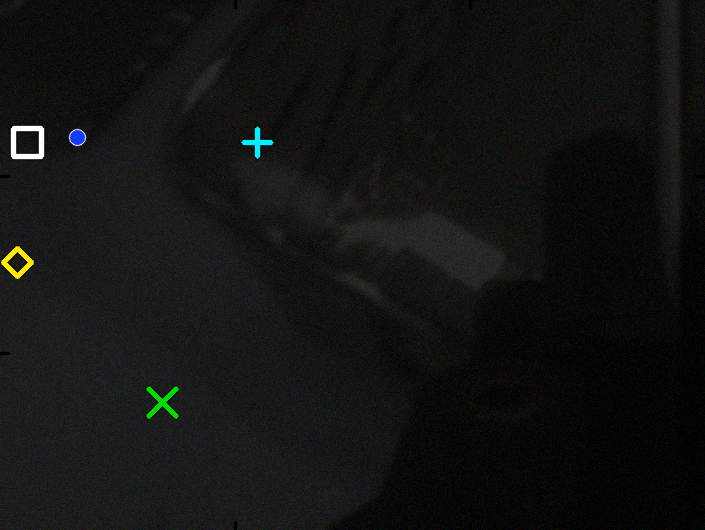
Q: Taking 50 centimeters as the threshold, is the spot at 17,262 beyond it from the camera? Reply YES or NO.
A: NO
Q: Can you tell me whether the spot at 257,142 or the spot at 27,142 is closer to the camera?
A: The spot at 257,142 is the nearer one.
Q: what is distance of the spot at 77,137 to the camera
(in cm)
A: The spot at 77,137 sits about 23.8 centimeters away.
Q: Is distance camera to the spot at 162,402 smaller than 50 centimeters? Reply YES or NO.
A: YES
